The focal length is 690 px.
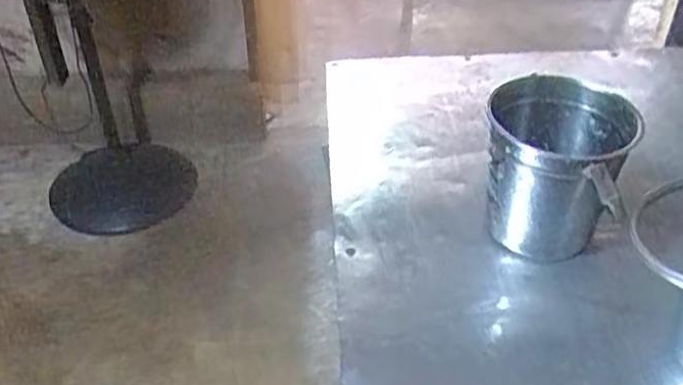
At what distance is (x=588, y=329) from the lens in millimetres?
608

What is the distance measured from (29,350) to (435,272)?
4.121 feet

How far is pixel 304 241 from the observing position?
179.8 centimetres

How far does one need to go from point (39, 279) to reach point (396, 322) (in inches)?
55.46

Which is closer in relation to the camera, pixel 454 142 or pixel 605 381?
pixel 605 381

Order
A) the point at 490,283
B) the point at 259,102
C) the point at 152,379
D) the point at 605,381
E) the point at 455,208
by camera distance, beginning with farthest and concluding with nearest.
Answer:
the point at 259,102 → the point at 152,379 → the point at 455,208 → the point at 490,283 → the point at 605,381

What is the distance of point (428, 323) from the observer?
62.3 centimetres

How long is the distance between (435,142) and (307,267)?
3.164ft

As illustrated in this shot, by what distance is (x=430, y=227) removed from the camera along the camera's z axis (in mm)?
709

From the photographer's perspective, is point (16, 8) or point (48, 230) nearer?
point (16, 8)

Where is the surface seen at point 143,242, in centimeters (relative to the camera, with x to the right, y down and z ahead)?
(-50.9, 12.9, 177.9)

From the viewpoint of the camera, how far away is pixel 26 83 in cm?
194.6

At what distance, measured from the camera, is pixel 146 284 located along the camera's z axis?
1.691 meters

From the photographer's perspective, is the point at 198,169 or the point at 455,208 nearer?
the point at 455,208

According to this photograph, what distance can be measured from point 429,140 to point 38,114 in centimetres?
160.3

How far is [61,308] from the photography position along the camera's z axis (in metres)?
1.673

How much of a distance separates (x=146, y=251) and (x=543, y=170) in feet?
4.357

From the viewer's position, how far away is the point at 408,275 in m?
0.666

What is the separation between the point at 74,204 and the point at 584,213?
1813 millimetres

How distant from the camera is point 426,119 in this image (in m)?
0.866

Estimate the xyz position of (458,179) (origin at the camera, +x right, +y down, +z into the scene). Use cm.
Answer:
(13.0, -1.5, 76.8)

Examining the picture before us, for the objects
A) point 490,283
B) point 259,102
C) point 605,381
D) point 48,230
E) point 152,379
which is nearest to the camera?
point 605,381

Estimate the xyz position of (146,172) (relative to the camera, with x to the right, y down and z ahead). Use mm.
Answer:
(-645, -67, 2288)
